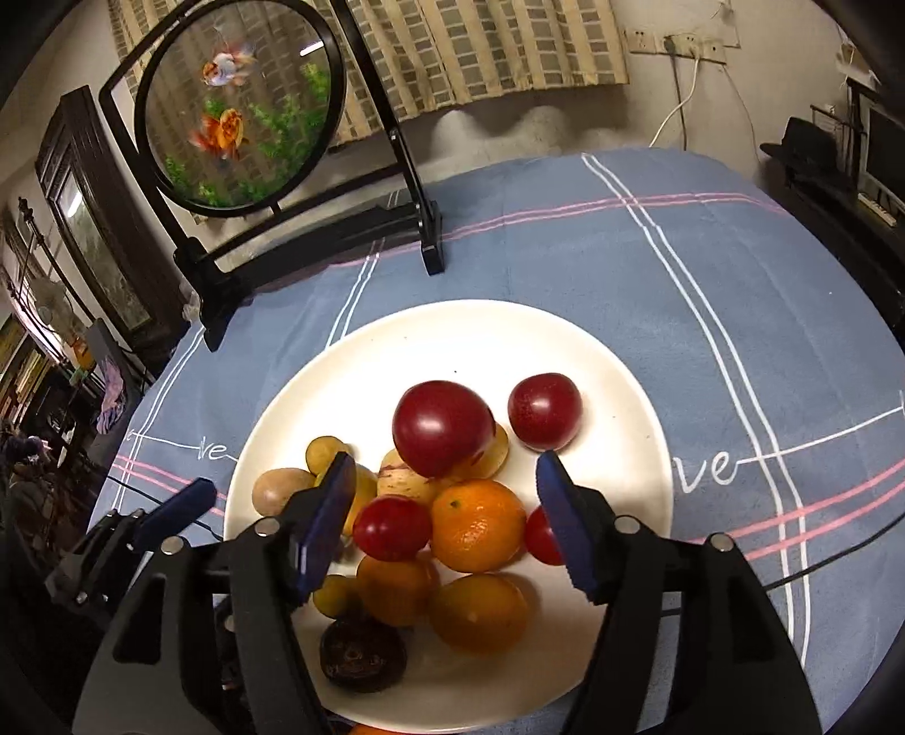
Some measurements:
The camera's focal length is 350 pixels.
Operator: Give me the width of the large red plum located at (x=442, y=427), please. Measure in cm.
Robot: I'd say 4 cm.
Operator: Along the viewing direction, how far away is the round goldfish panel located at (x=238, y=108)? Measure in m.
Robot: 0.25 m.
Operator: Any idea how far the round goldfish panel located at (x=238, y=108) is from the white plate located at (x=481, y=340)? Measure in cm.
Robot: They're about 38 cm apart.
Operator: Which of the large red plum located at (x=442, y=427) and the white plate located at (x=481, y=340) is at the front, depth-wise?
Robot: The large red plum, I think.
